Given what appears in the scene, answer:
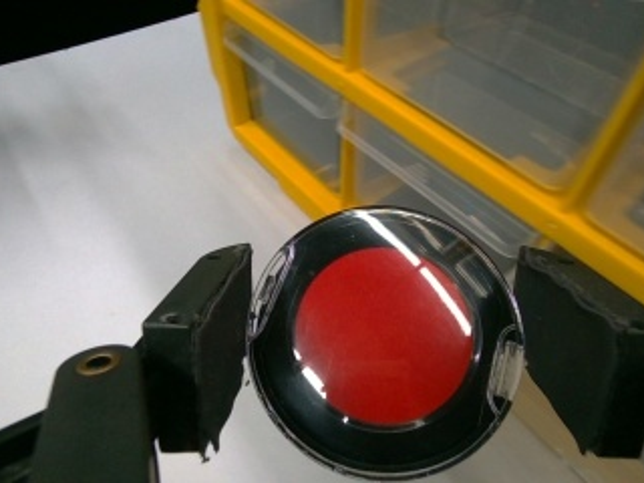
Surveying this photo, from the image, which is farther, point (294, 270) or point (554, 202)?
point (554, 202)

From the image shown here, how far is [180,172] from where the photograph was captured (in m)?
0.354

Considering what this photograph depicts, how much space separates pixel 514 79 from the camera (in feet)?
0.498

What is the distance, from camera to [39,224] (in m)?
0.321

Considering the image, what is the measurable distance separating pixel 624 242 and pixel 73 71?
0.511 metres

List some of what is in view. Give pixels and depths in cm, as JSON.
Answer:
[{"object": "round disc", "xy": [383, 337], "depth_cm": 8.4}]

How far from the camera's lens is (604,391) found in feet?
0.215

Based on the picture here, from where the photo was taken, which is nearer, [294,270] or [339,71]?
[294,270]

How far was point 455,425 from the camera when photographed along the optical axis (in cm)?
7.7

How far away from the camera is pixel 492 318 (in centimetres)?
8.2

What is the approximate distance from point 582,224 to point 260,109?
24.5 centimetres

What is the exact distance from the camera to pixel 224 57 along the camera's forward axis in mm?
308

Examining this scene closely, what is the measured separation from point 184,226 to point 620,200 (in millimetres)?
264

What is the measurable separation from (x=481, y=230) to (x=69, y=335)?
238 millimetres

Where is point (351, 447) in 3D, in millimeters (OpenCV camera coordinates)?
(5, 37, 77)

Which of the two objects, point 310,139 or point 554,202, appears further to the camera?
point 310,139

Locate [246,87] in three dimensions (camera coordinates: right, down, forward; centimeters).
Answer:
(-5.6, -11.6, 33.2)

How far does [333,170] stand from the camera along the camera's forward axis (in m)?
0.285
